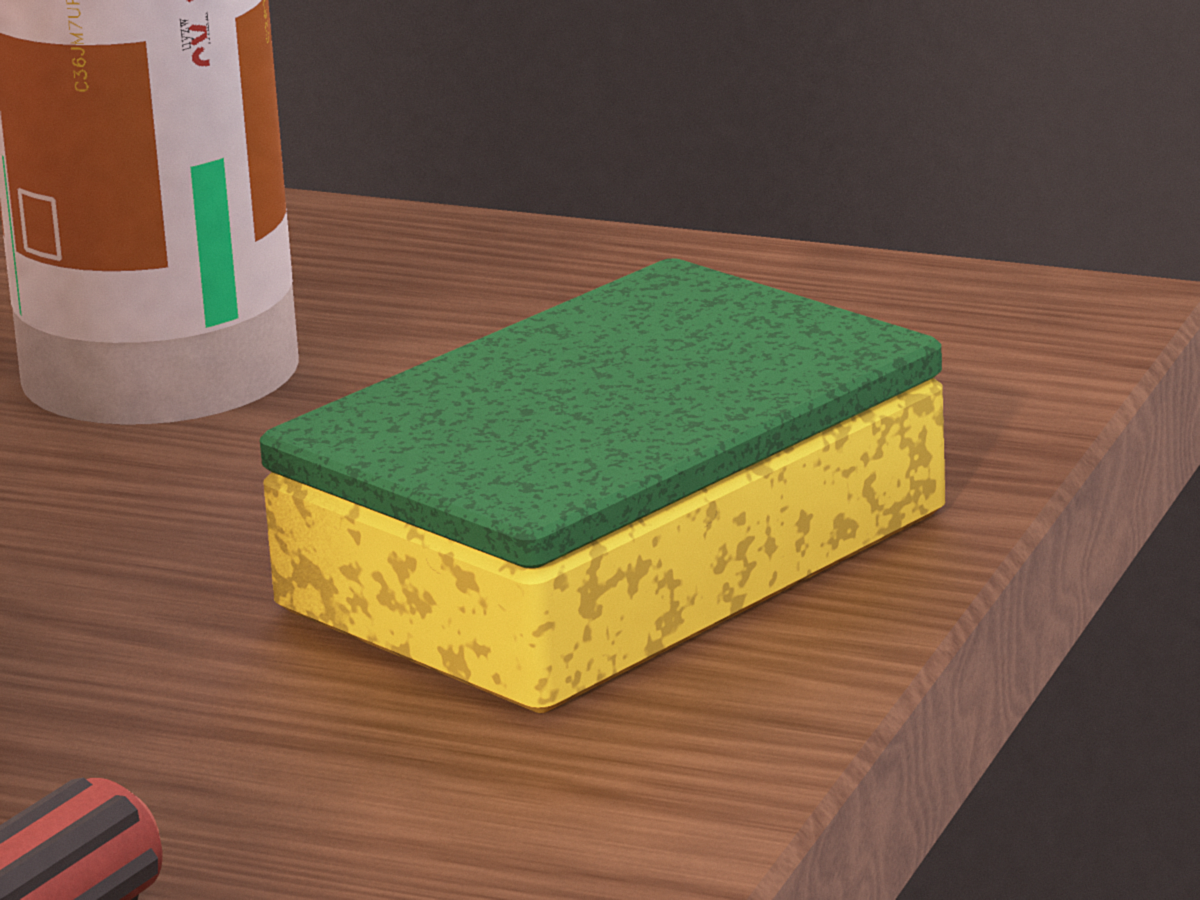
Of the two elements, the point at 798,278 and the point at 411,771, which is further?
the point at 798,278

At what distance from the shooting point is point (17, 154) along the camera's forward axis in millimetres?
748

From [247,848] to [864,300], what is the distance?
8.36 inches

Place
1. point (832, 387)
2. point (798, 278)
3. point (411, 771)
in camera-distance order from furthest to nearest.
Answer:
point (798, 278)
point (832, 387)
point (411, 771)

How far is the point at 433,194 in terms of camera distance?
1148mm

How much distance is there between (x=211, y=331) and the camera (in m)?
0.755

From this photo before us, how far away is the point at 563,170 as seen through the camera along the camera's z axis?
44.51 inches

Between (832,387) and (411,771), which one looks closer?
(411,771)

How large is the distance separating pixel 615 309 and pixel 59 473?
99 millimetres

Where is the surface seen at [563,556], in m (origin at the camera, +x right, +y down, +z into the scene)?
(-0.005, 0.015, 0.647)

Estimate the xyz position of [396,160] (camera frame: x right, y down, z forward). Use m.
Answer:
(-0.052, -0.074, 1.149)

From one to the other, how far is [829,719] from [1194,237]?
44.5 centimetres

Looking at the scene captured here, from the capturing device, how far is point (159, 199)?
2.438 feet

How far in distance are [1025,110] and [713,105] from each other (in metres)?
0.081

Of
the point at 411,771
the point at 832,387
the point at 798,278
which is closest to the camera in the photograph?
the point at 411,771

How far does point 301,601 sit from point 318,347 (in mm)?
111

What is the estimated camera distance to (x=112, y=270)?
2.453ft

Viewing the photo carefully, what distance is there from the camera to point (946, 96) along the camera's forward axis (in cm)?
108.1

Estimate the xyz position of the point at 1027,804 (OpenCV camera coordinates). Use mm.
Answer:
(110, 91, 1151)

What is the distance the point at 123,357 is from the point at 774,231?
382 millimetres

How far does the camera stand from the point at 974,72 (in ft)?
3.527

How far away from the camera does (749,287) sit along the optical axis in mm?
721

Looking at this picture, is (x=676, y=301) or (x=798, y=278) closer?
(x=676, y=301)
